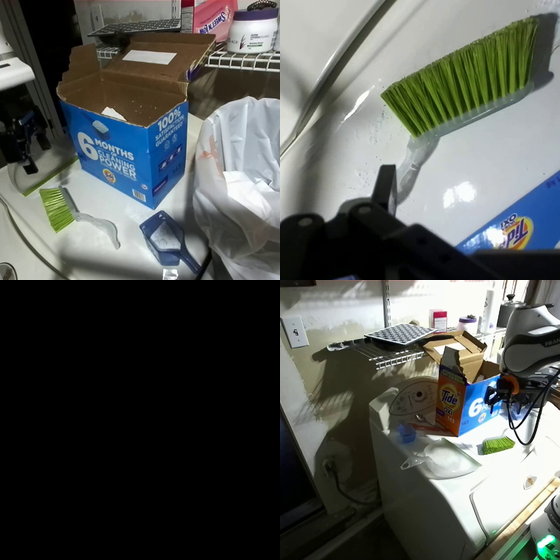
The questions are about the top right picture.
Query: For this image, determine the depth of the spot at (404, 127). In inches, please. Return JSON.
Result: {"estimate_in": 13.2}
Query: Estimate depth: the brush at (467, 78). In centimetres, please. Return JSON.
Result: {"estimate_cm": 27.4}
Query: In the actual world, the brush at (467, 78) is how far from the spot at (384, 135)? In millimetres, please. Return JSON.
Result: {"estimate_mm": 111}
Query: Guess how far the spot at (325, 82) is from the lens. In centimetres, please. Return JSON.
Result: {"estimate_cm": 34.4}
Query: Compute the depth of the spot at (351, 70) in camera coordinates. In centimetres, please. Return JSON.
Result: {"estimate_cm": 32.9}
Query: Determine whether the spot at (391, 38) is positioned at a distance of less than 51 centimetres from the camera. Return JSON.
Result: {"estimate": true}
